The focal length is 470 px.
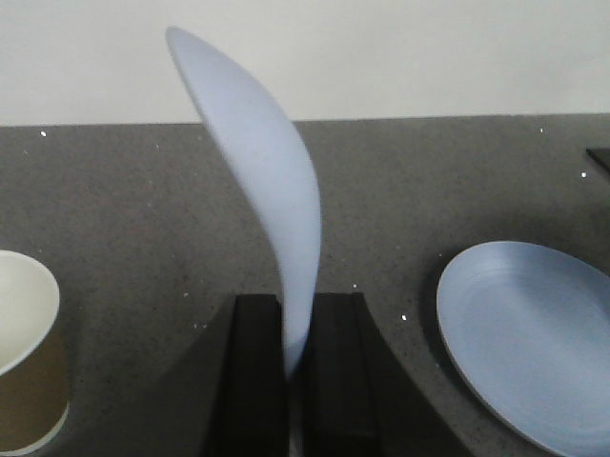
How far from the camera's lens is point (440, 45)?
25.61 inches

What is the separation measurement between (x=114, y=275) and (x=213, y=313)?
0.100m

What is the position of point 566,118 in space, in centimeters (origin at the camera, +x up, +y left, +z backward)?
(15.3, -45.9, -79.6)

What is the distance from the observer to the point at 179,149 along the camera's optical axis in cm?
58.8

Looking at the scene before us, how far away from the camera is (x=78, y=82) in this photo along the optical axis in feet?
1.834

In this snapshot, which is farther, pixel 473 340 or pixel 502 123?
pixel 502 123

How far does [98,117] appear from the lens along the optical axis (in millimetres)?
597

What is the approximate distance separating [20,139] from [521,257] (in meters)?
0.582

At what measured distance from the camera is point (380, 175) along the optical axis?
608 mm

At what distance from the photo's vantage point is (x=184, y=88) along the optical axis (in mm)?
598

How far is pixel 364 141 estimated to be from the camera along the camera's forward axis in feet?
2.163

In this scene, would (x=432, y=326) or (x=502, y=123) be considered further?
(x=502, y=123)

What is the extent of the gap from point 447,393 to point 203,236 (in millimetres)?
272

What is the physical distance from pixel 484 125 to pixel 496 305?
14.59 inches

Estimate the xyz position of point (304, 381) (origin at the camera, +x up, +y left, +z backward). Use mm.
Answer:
(-34, -2, -94)

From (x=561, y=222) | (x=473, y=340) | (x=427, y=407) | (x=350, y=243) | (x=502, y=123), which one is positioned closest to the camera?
(x=427, y=407)

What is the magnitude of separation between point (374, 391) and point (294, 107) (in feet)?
1.984

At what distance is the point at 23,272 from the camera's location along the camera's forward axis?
0.965 ft

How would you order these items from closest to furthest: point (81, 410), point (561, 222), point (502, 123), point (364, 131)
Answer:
point (81, 410), point (561, 222), point (364, 131), point (502, 123)

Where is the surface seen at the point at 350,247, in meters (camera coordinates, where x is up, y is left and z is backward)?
(-0.041, -0.061, -0.506)

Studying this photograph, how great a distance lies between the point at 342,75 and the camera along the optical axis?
2.118ft

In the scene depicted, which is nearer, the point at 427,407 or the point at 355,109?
the point at 427,407

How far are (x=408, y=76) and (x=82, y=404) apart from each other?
1.853 feet
